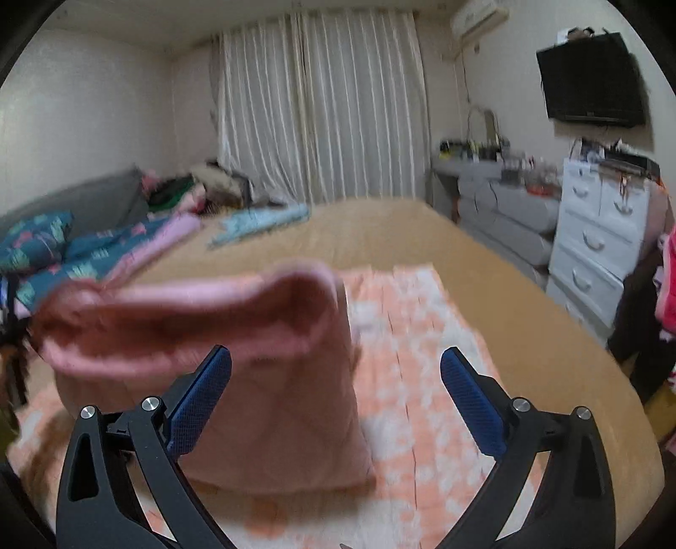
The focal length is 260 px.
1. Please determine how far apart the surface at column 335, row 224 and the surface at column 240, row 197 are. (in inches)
Approx. 63.4 in
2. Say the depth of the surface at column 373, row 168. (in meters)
Approx. 2.536 m
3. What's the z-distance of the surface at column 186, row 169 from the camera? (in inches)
Approx. 79.9 in
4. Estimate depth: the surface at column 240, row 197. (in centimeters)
Approx. 234.5 cm
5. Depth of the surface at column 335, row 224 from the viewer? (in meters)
Approx. 1.157 m
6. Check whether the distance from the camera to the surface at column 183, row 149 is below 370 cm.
Yep
